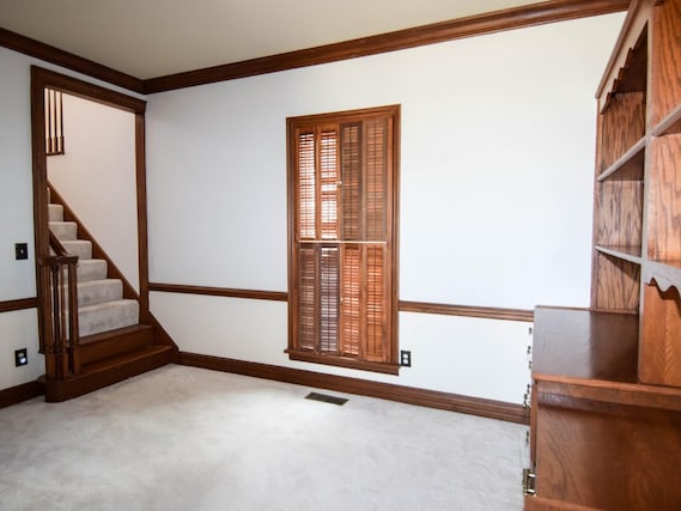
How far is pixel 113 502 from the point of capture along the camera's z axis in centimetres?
202

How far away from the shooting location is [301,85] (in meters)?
3.37

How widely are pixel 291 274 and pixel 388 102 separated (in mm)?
1508

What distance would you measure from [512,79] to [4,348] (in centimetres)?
396

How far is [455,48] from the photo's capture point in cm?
284

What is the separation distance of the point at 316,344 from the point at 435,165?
64.3 inches

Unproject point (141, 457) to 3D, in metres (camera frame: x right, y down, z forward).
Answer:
(-1.10, 1.12, 2.41)

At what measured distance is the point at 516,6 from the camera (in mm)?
2586

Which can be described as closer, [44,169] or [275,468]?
[275,468]

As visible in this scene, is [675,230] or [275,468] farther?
[275,468]

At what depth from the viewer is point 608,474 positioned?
100 cm

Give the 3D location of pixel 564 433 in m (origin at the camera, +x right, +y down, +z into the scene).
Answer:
(0.63, 0.50, 1.19)

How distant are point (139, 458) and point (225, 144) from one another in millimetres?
2474

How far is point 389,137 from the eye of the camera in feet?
10.00

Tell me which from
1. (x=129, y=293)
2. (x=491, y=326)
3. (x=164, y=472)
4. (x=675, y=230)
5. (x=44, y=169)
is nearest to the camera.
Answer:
(x=675, y=230)

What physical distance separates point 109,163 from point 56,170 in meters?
0.97

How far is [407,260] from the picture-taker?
3071 millimetres

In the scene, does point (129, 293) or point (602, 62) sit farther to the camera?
point (129, 293)

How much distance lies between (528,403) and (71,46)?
398cm

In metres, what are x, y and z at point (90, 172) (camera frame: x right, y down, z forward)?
(-2.58, -0.85, 4.50)

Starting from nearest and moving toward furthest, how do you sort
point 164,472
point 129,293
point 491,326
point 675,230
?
point 675,230 → point 164,472 → point 491,326 → point 129,293

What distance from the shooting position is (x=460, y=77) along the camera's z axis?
2.83 meters

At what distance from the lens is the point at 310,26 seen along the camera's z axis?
290 cm
